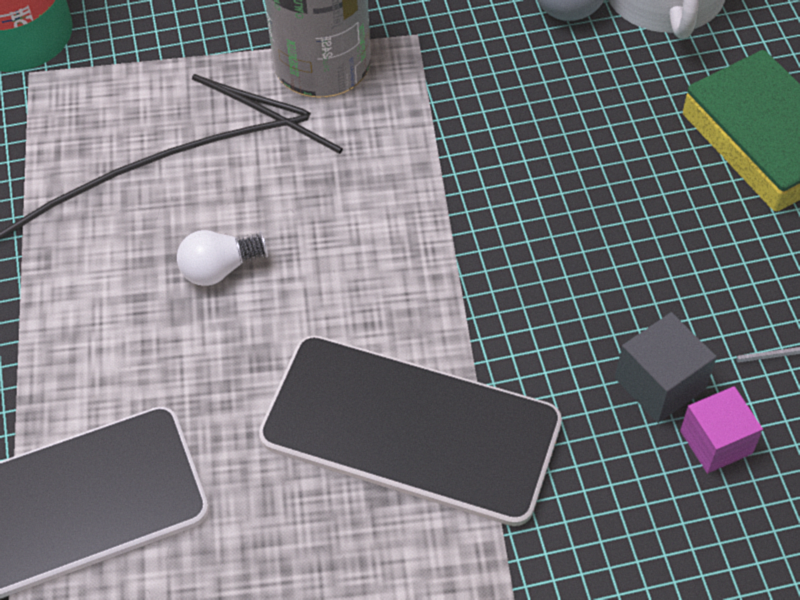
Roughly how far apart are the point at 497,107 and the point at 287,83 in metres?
0.141

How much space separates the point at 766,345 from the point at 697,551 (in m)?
0.141

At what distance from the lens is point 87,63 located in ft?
3.155

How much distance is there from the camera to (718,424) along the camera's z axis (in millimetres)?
767

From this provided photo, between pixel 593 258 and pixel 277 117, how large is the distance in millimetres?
229

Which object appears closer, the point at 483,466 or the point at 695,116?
the point at 483,466

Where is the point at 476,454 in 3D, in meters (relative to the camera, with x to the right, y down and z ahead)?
(0.043, 0.086, 0.781)

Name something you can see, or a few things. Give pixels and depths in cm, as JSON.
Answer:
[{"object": "bulb", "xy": [216, 255], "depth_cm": 83.4}, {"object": "sponge", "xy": [753, 124], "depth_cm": 88.6}]

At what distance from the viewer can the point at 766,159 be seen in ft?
2.857

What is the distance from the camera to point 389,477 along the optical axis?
775mm

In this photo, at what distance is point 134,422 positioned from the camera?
0.796m

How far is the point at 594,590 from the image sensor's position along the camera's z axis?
0.747 meters

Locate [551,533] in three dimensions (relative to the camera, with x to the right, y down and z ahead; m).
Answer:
(0.083, 0.127, 0.765)

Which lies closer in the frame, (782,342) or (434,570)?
(434,570)

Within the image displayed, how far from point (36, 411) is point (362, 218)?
0.758ft

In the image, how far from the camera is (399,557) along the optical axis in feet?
2.485

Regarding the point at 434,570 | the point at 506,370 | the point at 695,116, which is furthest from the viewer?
the point at 695,116

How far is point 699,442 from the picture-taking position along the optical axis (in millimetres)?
778
